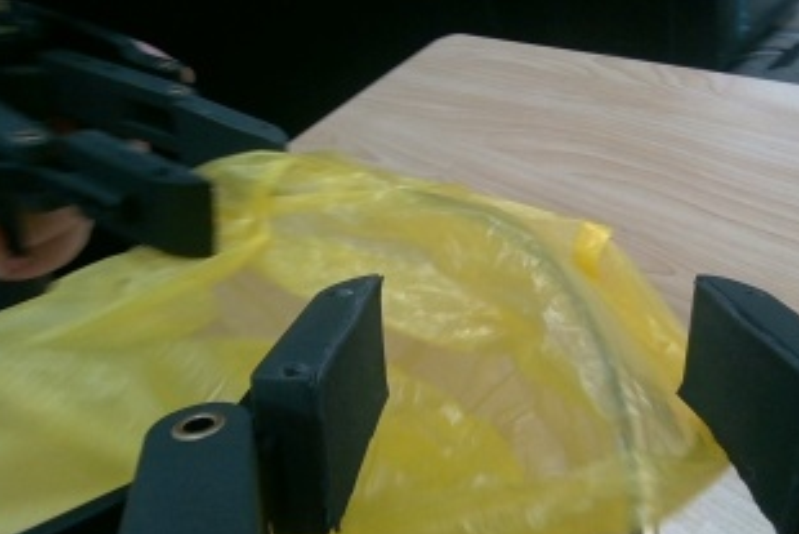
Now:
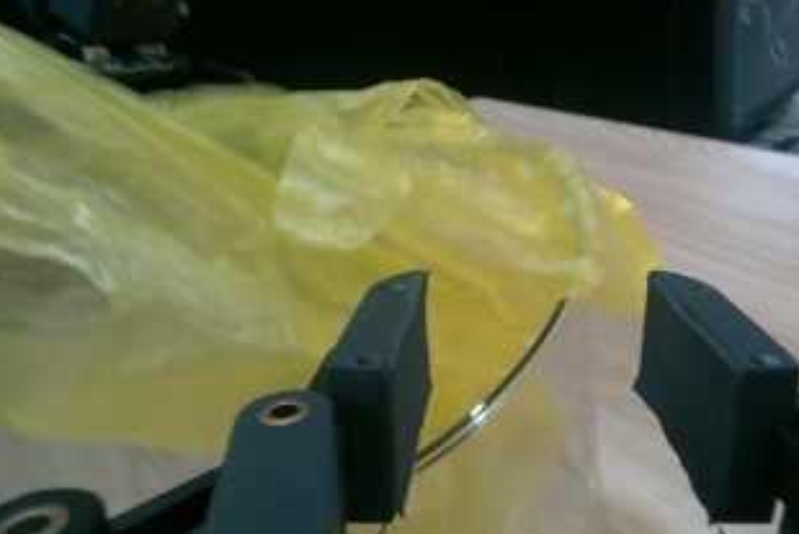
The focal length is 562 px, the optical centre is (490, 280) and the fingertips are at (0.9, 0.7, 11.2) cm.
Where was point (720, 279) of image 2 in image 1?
[733, 247]
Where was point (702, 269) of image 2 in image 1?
[712, 235]
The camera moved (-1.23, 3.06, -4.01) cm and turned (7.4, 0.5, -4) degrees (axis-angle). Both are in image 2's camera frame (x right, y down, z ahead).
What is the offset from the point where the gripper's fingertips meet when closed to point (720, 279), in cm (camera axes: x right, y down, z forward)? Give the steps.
Match in image 1: (733, 247)
Lens distortion: small
Without the rotation = (733, 247) rotated by (-7.4, -0.5, 4) degrees = (727, 336)
Parallax in y = 336 - 279 = 57 px
Pixels from centre = 336 - 280 = 56 px
Depth = (focal length * move down - pixels from centre * move ahead) / parallax = (562 * 3.06 - 56 * (-4.01)) / 57 = (1719.72 - (-224.56)) / 57 = 1944.28 / 57 = 34.1 cm
Right of the camera = (x - centre x) * depth / focal length = (720 - 490) * 34.1 / 562 = 14.0 cm
Down from the camera = (y - centre y) * depth / focal length = (279 - 280) * 34.1 / 562 = -0.1 cm
Offset = (right, down, depth) - fingertips = (14.0, -0.1, 34.1) - (0.9, 0.7, 11.2) = (13.1, -0.8, 22.9) cm
Between the fingers? no
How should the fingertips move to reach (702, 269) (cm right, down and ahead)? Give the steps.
Match in image 1: (712, 235)
Lens distortion: small
Without the rotation = (712, 235) rotated by (-7.4, -0.5, 4) degrees = (706, 323)
Parallax in y = 323 - 269 = 54 px
Pixels from centre = 323 - 280 = 43 px
Depth = (focal length * move down - pixels from centre * move ahead) / parallax = (562 * 3.06 - 43 * (-4.01)) / 54 = (1719.72 - (-172.43)) / 54 = 1892.15 / 54 = 35.0 cm
Right of the camera = (x - centre x) * depth / focal length = (702 - 490) * 35.0 / 562 = 13.2 cm
Down from the camera = (y - centre y) * depth / focal length = (269 - 280) * 35.0 / 562 = -0.7 cm
Offset = (right, down, depth) - fingertips = (13.2, -0.7, 35.0) - (0.9, 0.7, 11.2) = (12.3, -1.4, 23.8) cm
Between the fingers? no
